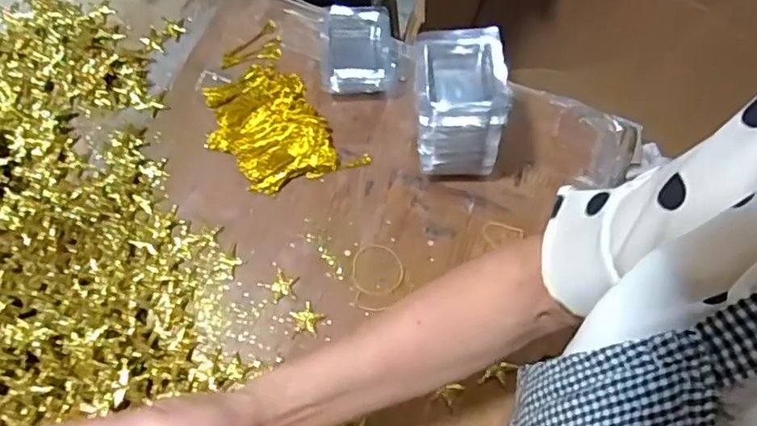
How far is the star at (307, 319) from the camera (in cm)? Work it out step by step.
Edges: (292, 311), (315, 334)
Real size ≈ 3.2 cm
Size in the image = √((315 − 292)² + (334 − 311)²) = 33 px
Focal length ≈ 580 px
Depth = focal length × real size ÷ size in the image = 580 × 3.2 ÷ 33 = 56.2 cm
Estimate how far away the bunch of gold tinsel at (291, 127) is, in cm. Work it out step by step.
Edges: (203, 88), (370, 161)
Real size ≈ 20.3 cm
Size in the image = √((370 − 203)² + (161 − 88)²) = 182 px
Depth = focal length × real size ÷ size in the image = 580 × 20.3 ÷ 182 = 64.7 cm
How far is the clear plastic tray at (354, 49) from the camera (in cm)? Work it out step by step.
Edges: (358, 7), (358, 94)
Real size ≈ 10.1 cm
Size in the image = 94 − 7 = 87 px
Depth = focal length × real size ÷ size in the image = 580 × 10.1 ÷ 87 = 67.3 cm
